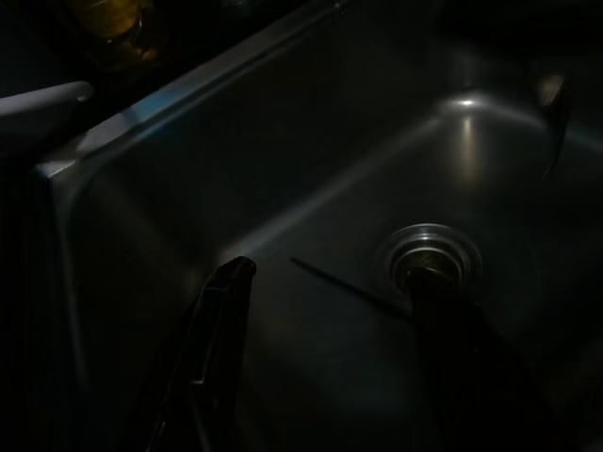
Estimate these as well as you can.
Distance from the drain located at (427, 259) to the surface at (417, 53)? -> Approximately 9.3 in.
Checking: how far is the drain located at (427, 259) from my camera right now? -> Approximately 15.9 in.
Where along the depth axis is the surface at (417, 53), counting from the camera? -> Approximately 17.2 in.
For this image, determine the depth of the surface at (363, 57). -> Approximately 15.9 in.
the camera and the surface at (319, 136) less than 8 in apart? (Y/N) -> N.
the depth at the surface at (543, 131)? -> Approximately 17.3 in.
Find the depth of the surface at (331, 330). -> Approximately 14.8 in.
